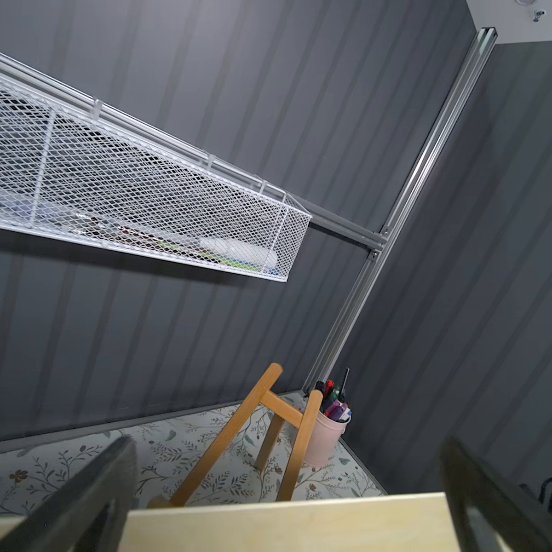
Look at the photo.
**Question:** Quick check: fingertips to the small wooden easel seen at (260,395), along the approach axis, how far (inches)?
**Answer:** 10.0 in or so.

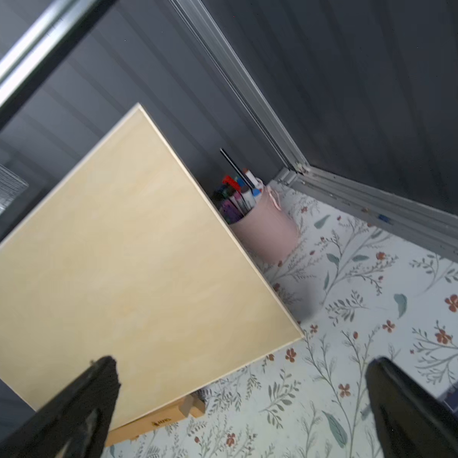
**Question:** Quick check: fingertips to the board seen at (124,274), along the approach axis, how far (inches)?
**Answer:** 7.4 in or so.

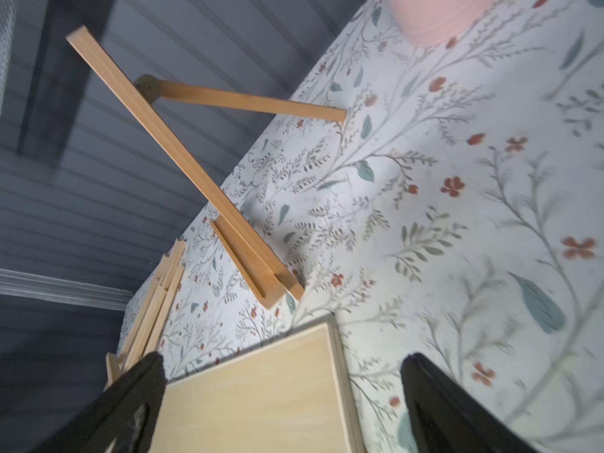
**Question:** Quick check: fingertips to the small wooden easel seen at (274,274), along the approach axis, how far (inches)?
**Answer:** 5.8 in or so.

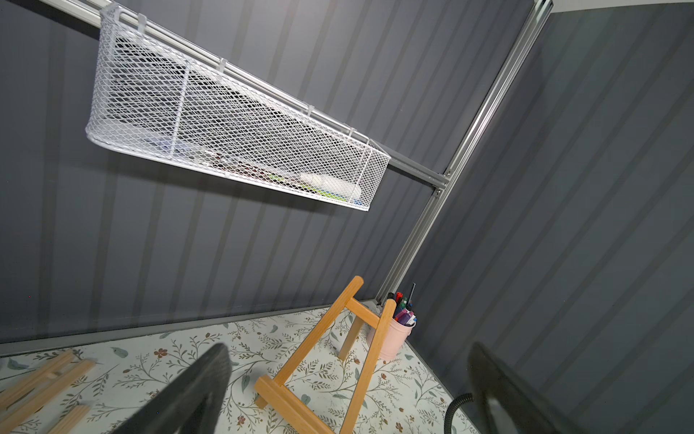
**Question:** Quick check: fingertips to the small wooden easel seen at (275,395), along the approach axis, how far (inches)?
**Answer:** 6.7 in or so.

